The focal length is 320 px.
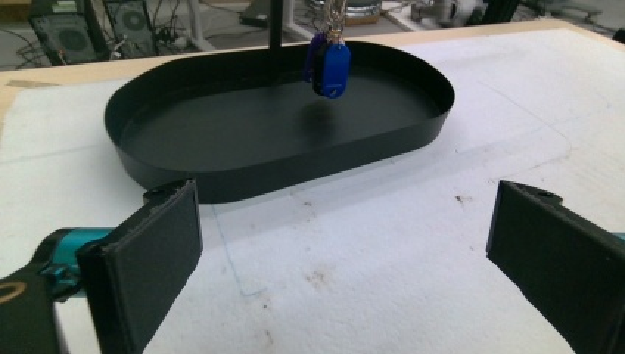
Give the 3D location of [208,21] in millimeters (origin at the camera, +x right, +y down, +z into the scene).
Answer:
(-694, -1038, 2121)

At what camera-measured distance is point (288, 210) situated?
218 mm

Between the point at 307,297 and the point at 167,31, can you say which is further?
the point at 167,31

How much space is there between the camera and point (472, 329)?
0.172 m

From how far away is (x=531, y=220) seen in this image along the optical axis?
3.13 inches

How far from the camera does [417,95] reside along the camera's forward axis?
0.345 metres

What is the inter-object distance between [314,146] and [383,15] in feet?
8.525

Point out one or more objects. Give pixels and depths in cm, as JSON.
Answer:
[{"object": "key tags", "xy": [329, 62], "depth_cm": 26.5}]

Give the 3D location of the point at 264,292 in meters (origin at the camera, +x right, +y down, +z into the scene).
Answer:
(-0.027, 0.064, 0.176)

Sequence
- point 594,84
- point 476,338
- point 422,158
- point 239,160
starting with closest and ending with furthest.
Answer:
point 476,338
point 239,160
point 422,158
point 594,84

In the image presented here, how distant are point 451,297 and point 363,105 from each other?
19.6cm

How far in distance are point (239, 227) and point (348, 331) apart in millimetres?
89

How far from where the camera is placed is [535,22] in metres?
0.639

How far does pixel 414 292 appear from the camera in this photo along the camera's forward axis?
184 millimetres

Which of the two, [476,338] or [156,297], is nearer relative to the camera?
[156,297]

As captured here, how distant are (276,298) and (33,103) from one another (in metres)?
0.275

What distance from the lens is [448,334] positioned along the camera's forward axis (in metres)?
0.169

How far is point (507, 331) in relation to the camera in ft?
0.568
